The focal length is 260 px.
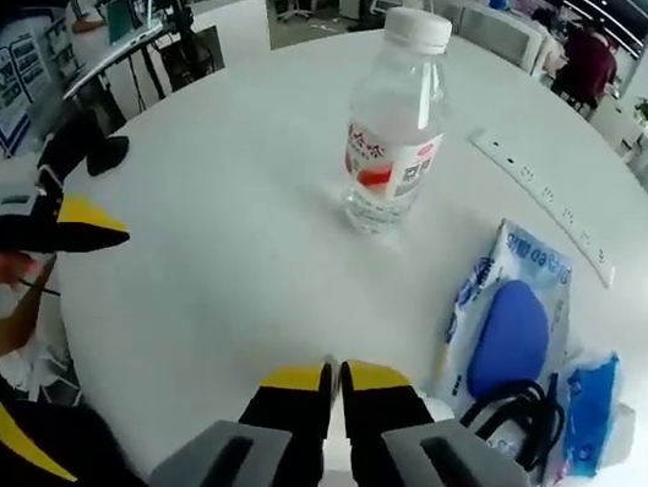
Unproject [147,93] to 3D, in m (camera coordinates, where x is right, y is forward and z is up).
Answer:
(-1.009, 1.032, 0.850)

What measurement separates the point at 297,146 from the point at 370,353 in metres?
0.259

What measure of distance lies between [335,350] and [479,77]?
70.4 centimetres

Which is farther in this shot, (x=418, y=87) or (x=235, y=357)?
(x=235, y=357)

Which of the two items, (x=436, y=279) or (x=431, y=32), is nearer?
(x=431, y=32)

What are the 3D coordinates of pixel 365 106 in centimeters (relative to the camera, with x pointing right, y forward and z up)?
(2.5, 14.1, 8.4)

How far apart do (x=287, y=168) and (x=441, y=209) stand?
0.617 feet

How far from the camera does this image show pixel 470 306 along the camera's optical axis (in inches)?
8.19

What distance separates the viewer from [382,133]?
0.144m

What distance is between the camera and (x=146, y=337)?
0.205 m

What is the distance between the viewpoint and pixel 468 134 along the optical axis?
0.347m

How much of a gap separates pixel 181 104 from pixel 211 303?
39.7 cm

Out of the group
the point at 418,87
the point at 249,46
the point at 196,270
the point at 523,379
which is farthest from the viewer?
the point at 249,46

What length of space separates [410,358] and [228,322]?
0.548 feet

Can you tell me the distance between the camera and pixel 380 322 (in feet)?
0.719

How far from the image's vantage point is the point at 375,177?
175 mm

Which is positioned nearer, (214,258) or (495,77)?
(214,258)

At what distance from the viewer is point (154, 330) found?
8.24 inches

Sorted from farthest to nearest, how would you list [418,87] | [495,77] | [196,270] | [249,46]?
[249,46] > [495,77] > [196,270] > [418,87]

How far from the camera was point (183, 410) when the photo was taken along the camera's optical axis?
0.176 m

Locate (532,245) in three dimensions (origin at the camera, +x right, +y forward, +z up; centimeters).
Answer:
(22.6, 21.5, -0.2)

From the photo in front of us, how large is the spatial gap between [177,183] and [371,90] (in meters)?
0.273

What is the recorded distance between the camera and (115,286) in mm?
228
